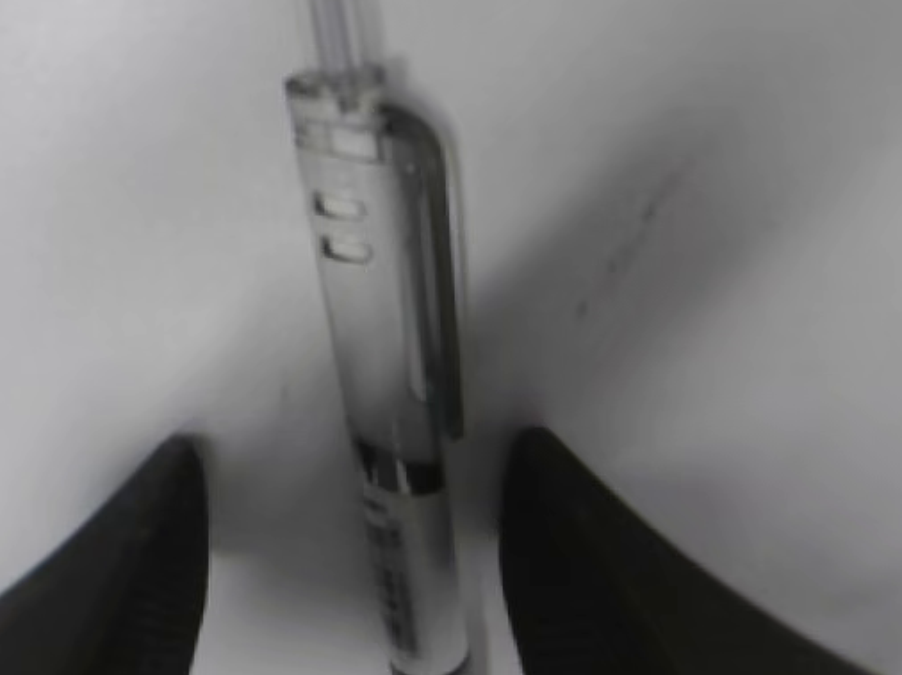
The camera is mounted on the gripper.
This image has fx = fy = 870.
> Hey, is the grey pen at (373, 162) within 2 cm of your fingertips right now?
no
